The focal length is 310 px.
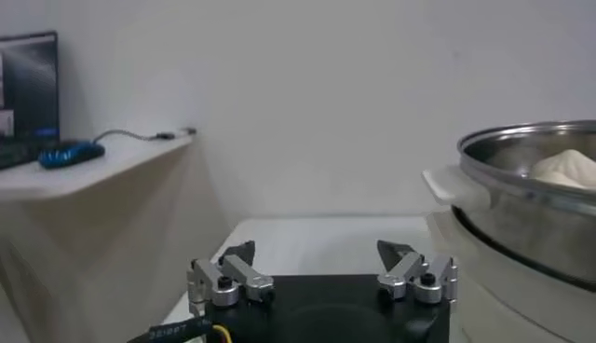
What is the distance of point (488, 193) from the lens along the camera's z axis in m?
0.270

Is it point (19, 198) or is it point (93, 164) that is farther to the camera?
point (93, 164)

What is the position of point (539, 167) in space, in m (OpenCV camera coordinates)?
(0.289, -0.009, 0.366)

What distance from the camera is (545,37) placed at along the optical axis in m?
0.518

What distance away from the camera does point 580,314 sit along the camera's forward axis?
0.225 metres

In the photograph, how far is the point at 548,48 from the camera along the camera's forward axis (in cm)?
52.3

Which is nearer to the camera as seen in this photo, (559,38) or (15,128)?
(559,38)

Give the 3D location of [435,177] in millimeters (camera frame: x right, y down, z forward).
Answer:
(142, 3, 323)

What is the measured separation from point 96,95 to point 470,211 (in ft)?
2.617

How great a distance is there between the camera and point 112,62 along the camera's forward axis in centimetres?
68.0

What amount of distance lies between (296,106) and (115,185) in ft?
1.653

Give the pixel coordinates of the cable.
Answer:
(177,330)

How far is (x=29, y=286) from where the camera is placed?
0.922 metres

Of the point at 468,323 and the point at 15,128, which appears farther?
the point at 15,128

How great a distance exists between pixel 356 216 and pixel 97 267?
0.735 m

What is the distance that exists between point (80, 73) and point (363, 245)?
29.03 inches

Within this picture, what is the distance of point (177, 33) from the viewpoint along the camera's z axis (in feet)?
2.083

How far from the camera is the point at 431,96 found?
58.7cm
